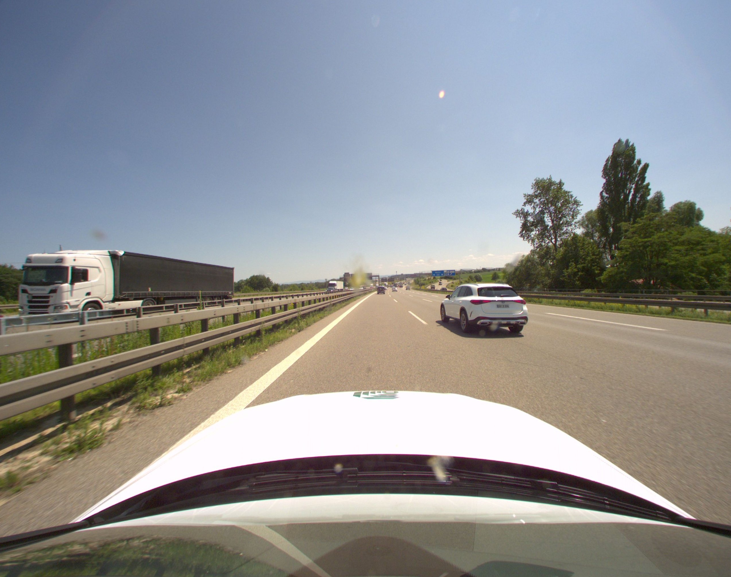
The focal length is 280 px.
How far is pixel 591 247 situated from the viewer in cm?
5006

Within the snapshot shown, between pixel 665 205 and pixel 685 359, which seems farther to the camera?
pixel 665 205

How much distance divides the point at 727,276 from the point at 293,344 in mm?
42755

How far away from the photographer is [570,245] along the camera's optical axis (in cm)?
5177

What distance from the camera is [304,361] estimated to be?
5982 mm

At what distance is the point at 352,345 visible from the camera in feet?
24.3

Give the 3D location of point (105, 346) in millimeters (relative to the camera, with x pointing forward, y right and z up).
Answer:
(5533, -5045, -1121)

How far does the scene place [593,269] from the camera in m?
47.7

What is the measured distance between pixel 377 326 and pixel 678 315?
47.0ft

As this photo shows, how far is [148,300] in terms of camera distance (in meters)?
19.5

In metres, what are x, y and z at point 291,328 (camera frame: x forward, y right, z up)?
(10.64, -2.80, -1.49)

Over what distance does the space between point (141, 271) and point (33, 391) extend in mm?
20247

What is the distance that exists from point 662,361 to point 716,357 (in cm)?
144

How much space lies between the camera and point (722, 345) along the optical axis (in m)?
6.68

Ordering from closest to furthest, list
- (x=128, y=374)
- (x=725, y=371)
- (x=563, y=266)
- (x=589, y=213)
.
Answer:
1. (x=128, y=374)
2. (x=725, y=371)
3. (x=563, y=266)
4. (x=589, y=213)

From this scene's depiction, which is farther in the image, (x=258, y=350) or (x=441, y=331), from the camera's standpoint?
(x=441, y=331)

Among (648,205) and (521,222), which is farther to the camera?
(521,222)

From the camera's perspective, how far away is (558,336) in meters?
8.21

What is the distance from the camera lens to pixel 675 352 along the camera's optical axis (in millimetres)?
6099

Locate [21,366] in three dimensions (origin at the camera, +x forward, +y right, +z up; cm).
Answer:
(445, -532, -120)

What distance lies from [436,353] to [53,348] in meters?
6.09

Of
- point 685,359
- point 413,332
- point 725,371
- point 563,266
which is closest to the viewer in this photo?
point 725,371

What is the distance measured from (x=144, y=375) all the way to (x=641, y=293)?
1805 inches
